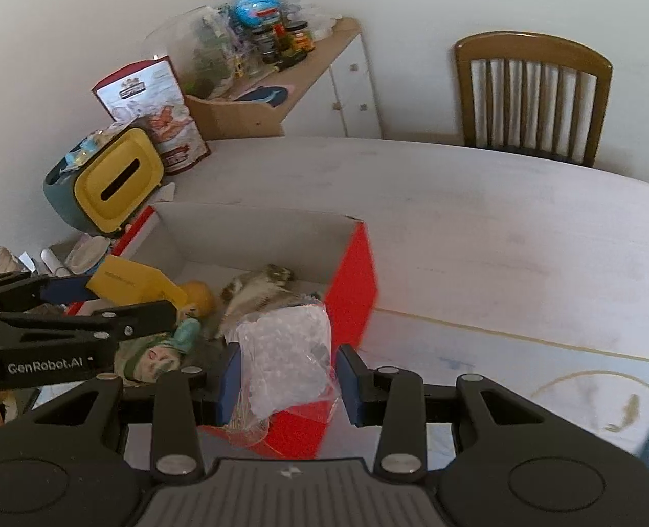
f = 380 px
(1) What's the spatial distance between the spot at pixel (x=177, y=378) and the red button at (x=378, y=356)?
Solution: The camera can't see the red button from here.
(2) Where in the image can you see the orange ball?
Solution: (x=199, y=295)
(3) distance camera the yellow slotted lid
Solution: Close to 53 cm.
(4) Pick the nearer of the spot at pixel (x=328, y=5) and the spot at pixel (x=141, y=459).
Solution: Closer: the spot at pixel (x=141, y=459)
